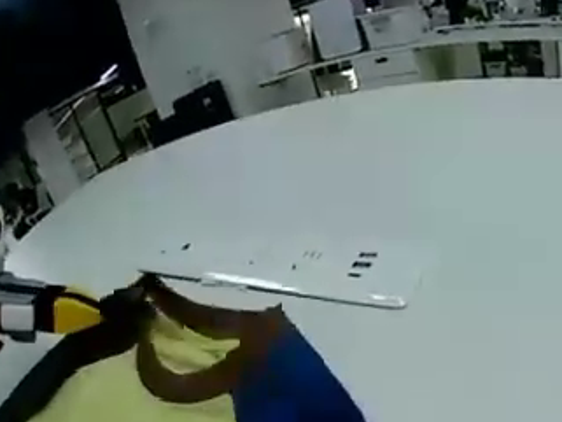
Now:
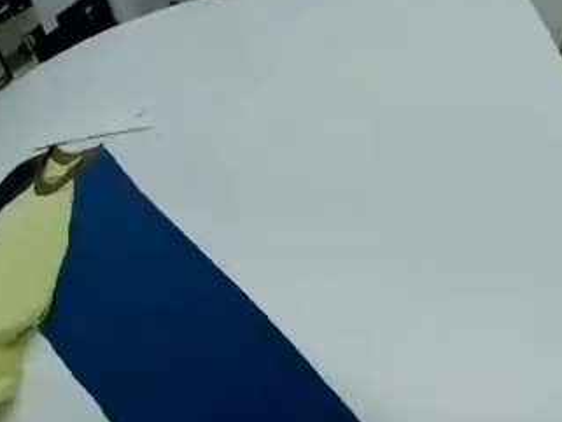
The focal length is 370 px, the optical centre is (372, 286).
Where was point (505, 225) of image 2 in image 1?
out of view
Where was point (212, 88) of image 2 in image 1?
[520, 243]
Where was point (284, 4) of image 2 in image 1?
[506, 110]
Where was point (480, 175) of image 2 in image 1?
out of view
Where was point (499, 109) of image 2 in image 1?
out of view
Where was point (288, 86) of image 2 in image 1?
out of view
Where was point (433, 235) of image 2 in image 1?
out of view
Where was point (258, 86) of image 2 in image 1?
out of view
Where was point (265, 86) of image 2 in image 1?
out of view
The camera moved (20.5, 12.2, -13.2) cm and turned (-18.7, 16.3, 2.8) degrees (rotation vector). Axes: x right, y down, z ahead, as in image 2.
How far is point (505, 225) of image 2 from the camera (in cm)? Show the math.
In image 1: out of view, so can't triangulate
Depth by eye ≈ 22.1 cm
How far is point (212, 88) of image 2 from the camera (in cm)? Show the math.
In image 1: (520, 243)
Lens distortion: too large to triangulate
Depth by eye ≈ 34.1 cm
